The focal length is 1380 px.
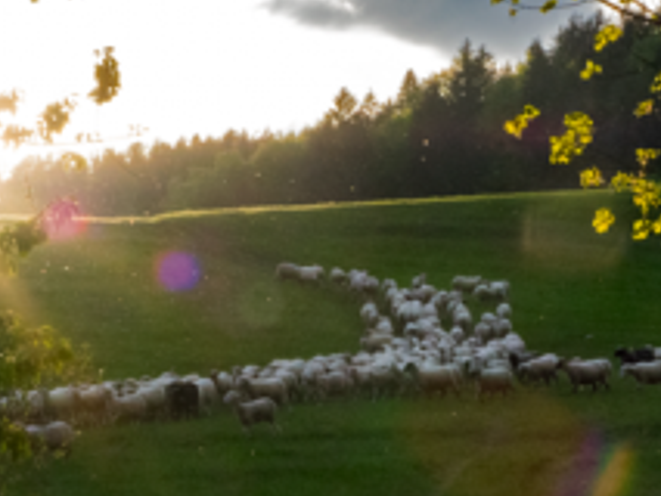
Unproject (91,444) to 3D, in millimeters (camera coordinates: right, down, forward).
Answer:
(-4654, 3883, 27314)

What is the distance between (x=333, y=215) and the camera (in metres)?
64.8

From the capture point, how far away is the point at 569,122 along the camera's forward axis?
7665 mm

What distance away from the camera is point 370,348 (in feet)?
128

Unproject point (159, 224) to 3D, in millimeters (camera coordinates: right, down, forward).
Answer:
(-7379, -977, 61094)

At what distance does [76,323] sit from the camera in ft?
138

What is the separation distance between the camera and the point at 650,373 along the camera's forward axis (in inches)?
1311

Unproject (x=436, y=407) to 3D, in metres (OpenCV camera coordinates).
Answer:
(2.42, 3.64, 31.10)

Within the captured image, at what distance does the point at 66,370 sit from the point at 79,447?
17.6 metres

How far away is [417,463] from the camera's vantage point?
979 inches

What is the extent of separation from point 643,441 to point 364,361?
9301 mm

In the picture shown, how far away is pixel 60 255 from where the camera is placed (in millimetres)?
54147

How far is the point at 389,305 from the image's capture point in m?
46.3

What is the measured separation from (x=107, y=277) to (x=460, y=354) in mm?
18648

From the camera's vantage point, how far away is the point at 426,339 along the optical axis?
126 feet

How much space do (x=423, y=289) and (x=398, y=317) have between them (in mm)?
3264

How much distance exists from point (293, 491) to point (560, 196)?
159ft
